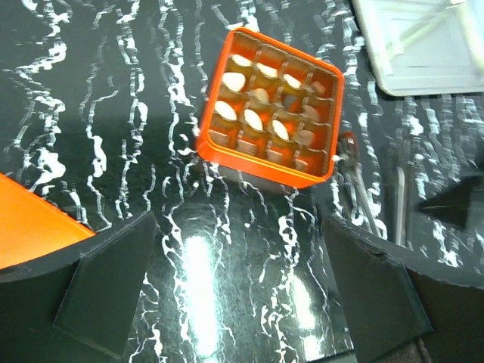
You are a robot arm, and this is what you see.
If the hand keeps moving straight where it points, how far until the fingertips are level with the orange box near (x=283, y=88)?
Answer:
0.312 meters forward.
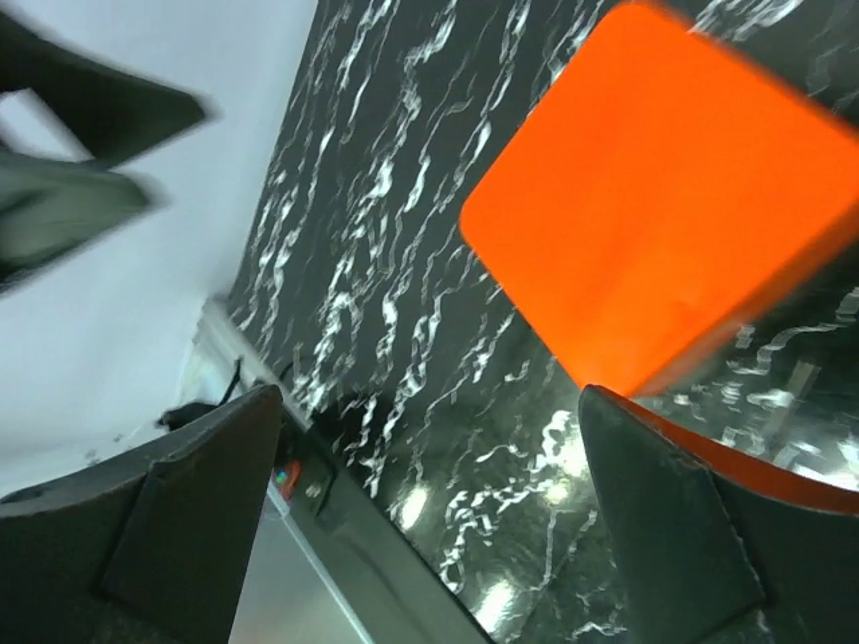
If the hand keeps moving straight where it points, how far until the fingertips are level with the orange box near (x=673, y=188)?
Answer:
0.161 meters forward.
